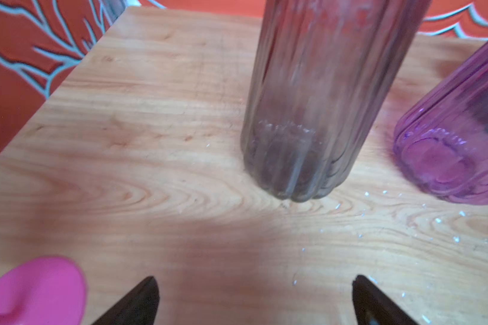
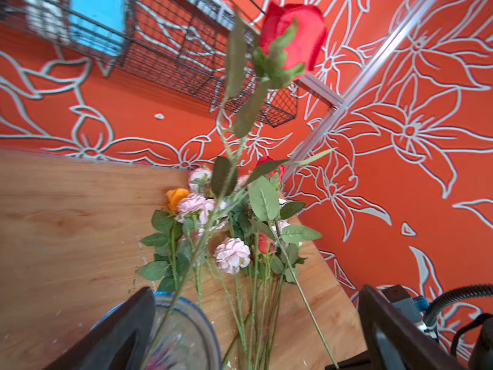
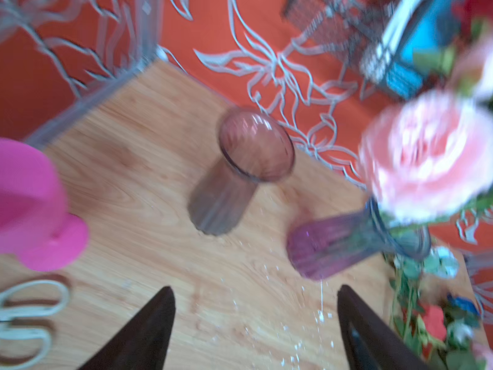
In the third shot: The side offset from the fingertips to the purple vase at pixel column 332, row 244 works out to 13 centimeters to the right.
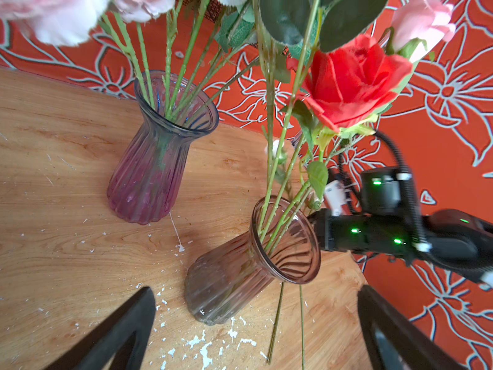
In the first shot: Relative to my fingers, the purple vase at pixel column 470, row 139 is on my right.
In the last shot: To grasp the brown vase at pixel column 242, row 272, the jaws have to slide left.
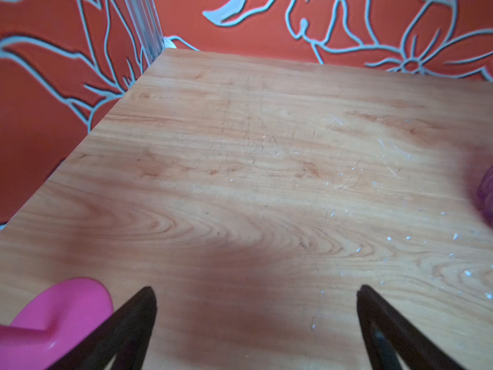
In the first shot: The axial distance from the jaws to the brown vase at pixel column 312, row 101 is 4 centimeters.
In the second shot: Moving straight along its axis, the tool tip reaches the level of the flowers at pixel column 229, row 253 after 27 centimeters.
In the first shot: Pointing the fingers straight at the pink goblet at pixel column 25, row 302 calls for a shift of 15 centimeters to the left and 5 centimeters down.
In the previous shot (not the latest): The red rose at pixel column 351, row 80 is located 12 centimeters from the end effector's fingertips.
